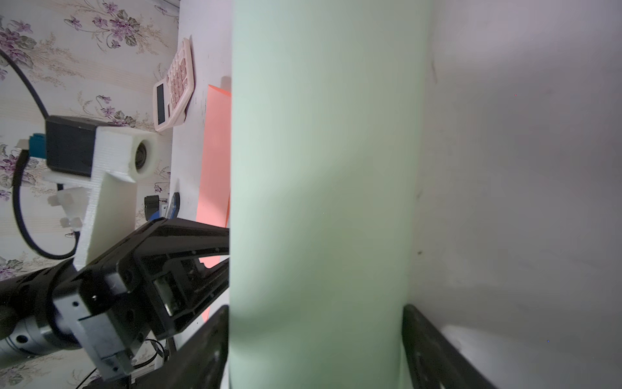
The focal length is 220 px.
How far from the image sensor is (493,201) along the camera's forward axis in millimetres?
73

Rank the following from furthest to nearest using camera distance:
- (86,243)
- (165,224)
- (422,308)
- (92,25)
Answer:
(92,25), (165,224), (86,243), (422,308)

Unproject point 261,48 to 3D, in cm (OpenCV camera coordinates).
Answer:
(-1.5, -3.9, 6.3)

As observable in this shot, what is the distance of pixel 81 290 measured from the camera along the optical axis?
0.381 feet

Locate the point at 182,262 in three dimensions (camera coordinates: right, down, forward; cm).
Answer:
(-9.0, 4.5, 15.0)

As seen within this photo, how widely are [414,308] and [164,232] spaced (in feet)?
0.522

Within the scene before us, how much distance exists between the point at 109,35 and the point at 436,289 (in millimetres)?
782

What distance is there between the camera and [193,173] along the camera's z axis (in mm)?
370

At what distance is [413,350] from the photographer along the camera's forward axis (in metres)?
0.084

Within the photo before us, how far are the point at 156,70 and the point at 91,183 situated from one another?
24.08 inches

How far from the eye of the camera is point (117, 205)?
13.8 centimetres

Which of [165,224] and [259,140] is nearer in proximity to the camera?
[259,140]

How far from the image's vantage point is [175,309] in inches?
5.58

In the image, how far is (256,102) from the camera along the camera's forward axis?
0.065m

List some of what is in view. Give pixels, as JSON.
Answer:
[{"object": "paper", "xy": [320, 152]}]

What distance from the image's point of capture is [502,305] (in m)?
0.072

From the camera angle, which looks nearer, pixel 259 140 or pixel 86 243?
pixel 259 140

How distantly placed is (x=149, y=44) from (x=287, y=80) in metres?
0.726
